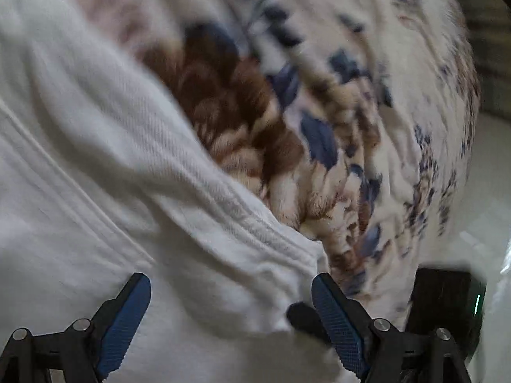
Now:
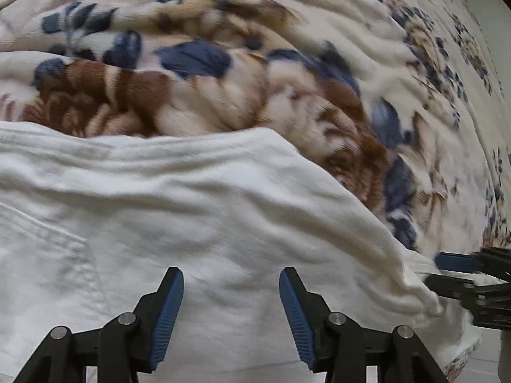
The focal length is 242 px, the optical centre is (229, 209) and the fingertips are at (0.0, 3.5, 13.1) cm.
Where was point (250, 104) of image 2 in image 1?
[326, 202]
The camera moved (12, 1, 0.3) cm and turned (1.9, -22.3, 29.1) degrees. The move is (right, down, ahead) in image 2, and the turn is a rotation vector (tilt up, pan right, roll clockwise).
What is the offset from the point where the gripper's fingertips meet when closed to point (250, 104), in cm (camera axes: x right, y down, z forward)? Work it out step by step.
Same point in image 1: (326, 202)
Lens distortion: small
Corrected for the turn = (326, 202) rotated by (-1.9, 22.3, -29.1) degrees = (438, 122)
Parallax in x = 438 - 250 = 188 px
Pixels from centre = 438 - 229 = 209 px
Depth = (focal length · move right - pixels from centre · move ahead) / parallax = (242 · 12 - 209 · 0.3) / 188 = (2904 - 62.7) / 188 = 2841.3 / 188 = 15.1 cm
Right of the camera ≈ 1.4 cm
Down from the camera ≈ -7.0 cm
From the fingertips = (right, down, depth) - fingertips = (1.4, -7.0, 15.1) - (0.0, 3.5, 13.1) = (1.4, -10.5, 2.0) cm
Between the fingers? no
